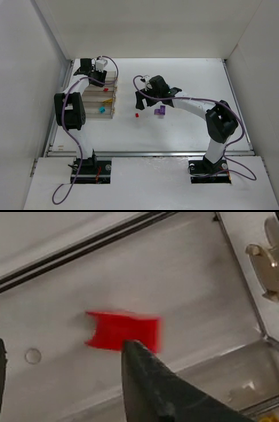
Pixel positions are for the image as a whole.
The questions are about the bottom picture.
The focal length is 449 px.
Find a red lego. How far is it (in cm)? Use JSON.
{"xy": [123, 332], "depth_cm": 21.7}
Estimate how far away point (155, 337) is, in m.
0.217
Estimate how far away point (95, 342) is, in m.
0.220
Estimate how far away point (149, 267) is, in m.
0.214
